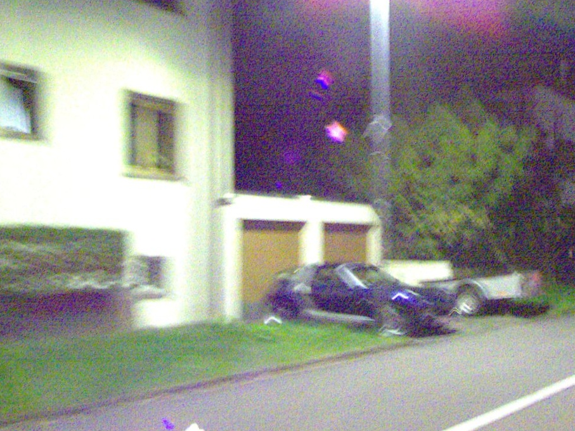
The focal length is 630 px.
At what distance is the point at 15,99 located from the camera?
9612mm

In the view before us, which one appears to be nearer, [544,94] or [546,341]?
[546,341]

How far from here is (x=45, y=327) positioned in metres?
7.67

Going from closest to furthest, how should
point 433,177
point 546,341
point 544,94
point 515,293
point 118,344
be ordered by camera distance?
point 118,344
point 546,341
point 515,293
point 433,177
point 544,94

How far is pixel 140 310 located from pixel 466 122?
9744 millimetres

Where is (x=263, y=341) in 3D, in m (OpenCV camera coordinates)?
(-0.30, 1.46, 7.50)

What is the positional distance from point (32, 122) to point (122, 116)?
1928 millimetres

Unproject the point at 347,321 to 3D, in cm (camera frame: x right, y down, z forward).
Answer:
(91, 158, 971)

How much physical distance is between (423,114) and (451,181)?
6.15ft

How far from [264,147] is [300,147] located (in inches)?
66.2

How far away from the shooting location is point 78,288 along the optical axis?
26.5 feet

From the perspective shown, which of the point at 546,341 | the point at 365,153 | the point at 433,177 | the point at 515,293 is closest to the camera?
the point at 546,341

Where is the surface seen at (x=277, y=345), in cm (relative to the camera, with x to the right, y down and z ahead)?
(-12, 156, 782)

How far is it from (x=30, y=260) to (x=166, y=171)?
404 centimetres

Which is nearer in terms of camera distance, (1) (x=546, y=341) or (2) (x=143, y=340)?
(2) (x=143, y=340)

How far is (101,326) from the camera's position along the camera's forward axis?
8.24 metres

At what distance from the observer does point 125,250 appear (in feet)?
28.6

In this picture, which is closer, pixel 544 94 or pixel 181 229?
pixel 181 229

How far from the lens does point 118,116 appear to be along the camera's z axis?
10.5 meters

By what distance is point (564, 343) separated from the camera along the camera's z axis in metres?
9.56

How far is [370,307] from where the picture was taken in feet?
34.0

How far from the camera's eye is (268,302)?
11736 millimetres

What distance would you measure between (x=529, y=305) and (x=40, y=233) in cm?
1076
